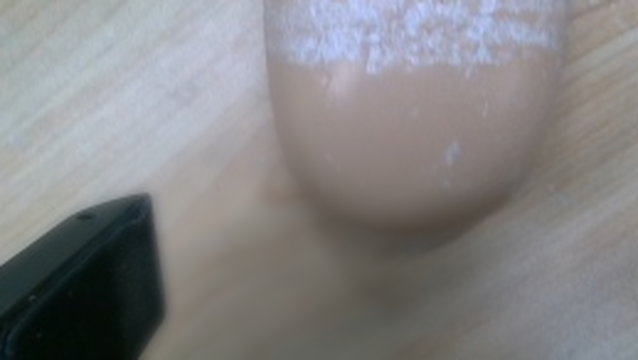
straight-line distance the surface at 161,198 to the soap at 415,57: 7.0 centimeters
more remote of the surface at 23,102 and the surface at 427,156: the surface at 23,102
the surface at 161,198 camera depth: 12.9 centimeters
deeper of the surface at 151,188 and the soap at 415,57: the surface at 151,188
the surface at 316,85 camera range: 9.6 centimeters
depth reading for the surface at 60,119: 13.0 centimeters
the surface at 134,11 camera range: 12.5 centimeters
